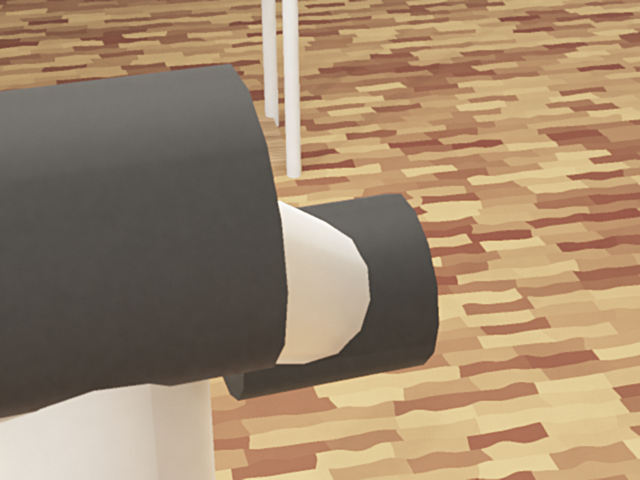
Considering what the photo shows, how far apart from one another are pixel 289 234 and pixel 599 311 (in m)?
0.90

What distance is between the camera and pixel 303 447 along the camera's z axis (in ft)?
3.62

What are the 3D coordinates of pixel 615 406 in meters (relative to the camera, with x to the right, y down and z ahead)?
(0.275, 0.155, 1.152)

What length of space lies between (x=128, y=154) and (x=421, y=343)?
0.32m

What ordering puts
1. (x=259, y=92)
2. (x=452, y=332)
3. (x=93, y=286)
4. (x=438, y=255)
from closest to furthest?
1. (x=93, y=286)
2. (x=452, y=332)
3. (x=438, y=255)
4. (x=259, y=92)

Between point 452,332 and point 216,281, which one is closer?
point 216,281

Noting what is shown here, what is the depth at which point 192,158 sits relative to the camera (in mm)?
323

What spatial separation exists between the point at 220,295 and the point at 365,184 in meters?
1.25

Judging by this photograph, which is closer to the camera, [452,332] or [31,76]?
[452,332]

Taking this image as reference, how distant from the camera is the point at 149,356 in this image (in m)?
0.33

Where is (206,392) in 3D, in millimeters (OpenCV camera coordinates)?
(-35, 47, 379)

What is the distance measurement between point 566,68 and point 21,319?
66.76 inches

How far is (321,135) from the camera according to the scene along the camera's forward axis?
5.592 feet

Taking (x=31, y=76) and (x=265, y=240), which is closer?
(x=265, y=240)

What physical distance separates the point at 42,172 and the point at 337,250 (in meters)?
0.24

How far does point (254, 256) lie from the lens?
326mm

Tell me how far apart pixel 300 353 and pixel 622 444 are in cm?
64.6

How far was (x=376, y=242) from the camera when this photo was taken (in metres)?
0.60

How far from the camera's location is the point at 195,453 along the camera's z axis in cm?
37.5

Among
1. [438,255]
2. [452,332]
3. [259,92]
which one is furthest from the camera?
[259,92]

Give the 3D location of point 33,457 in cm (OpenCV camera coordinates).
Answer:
(-8.2, 6.3, 35.6)

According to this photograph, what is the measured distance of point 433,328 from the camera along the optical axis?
0.61 metres

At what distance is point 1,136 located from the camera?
1.047 ft
